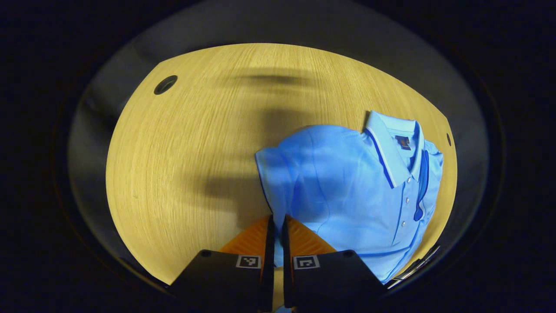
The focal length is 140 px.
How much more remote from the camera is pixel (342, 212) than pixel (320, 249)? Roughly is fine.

6 centimetres

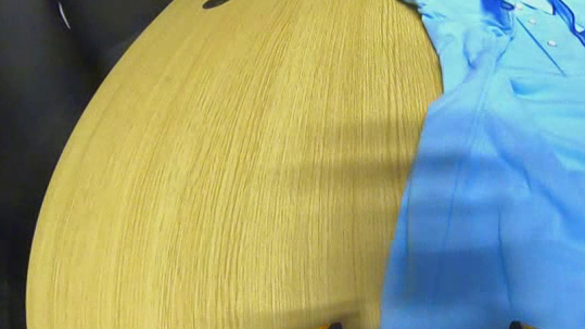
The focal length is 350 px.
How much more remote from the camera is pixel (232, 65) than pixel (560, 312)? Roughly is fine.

25 centimetres

